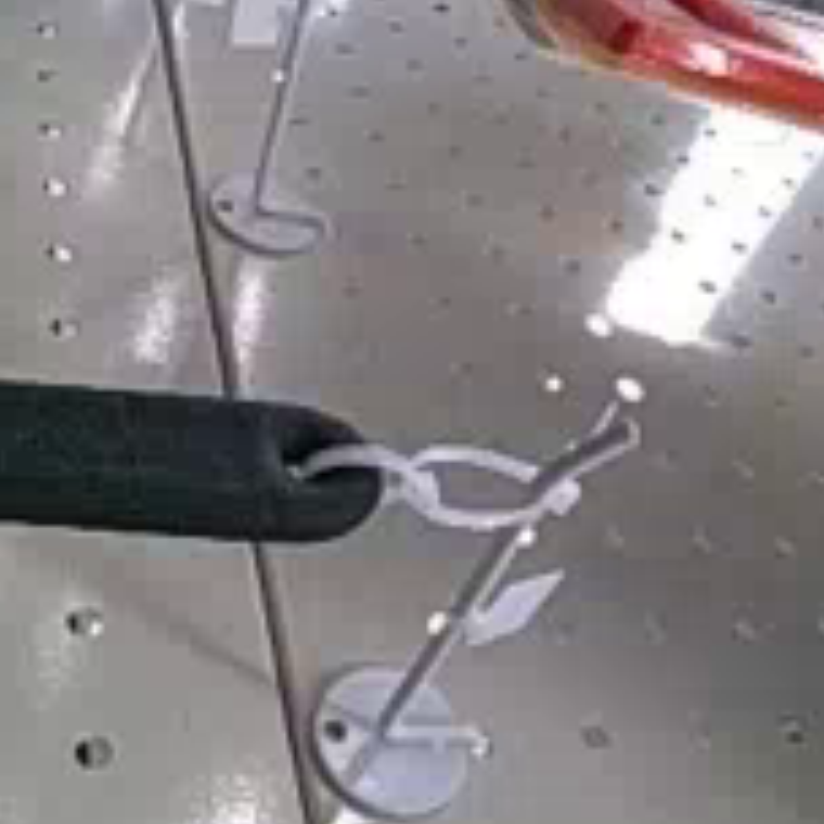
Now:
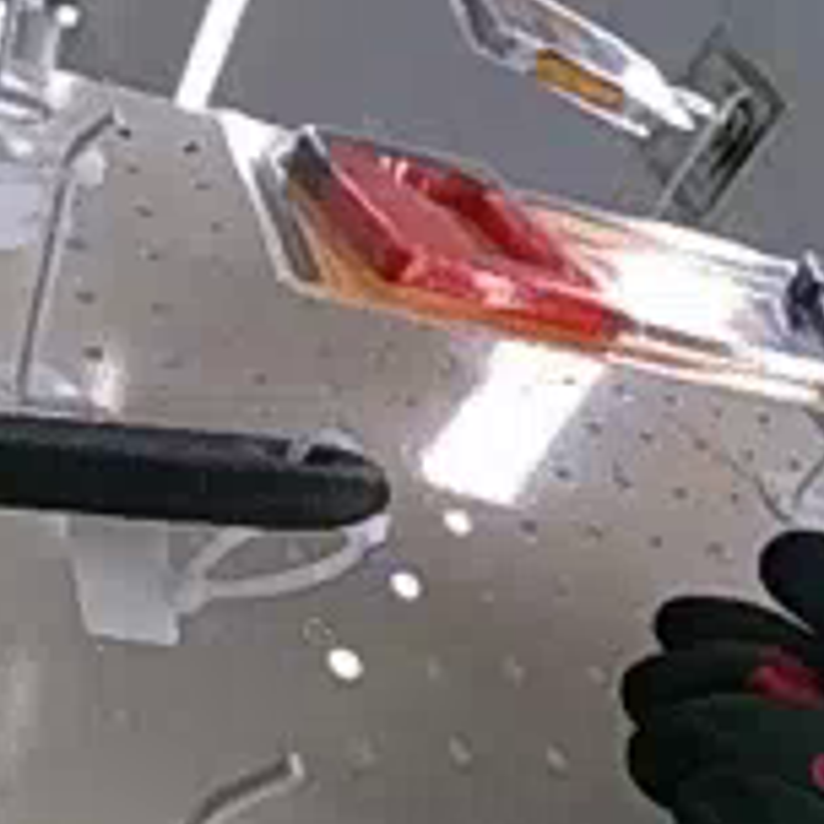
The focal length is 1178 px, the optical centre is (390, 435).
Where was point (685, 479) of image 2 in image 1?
out of view
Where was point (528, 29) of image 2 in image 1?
out of view
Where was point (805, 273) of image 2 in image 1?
out of view
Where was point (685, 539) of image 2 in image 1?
out of view
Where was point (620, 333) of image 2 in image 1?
out of view
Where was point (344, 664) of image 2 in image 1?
hidden
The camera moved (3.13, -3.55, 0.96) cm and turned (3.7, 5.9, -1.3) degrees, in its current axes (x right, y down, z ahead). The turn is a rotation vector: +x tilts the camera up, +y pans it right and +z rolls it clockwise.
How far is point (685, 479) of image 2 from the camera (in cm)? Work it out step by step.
Match in image 1: out of view, so can't triangulate
Estimated depth ≈ 48.3 cm
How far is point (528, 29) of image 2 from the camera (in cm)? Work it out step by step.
Match in image 1: out of view, so can't triangulate
Estimated depth ≈ 48.7 cm
